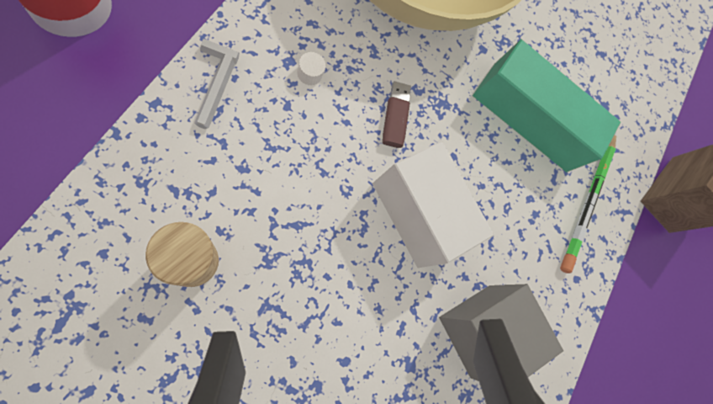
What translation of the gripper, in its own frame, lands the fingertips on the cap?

left 22 mm; up 30 mm; forward 183 mm

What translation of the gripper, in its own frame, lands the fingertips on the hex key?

left 76 mm; up 27 mm; forward 170 mm

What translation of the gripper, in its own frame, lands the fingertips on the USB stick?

right 30 mm; up 2 mm; forward 178 mm

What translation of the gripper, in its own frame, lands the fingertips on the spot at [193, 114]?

left 90 mm; up 10 mm; forward 160 mm

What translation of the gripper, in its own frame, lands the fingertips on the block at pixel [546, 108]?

right 123 mm; up 7 mm; forward 176 mm

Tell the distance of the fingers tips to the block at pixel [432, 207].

120 mm

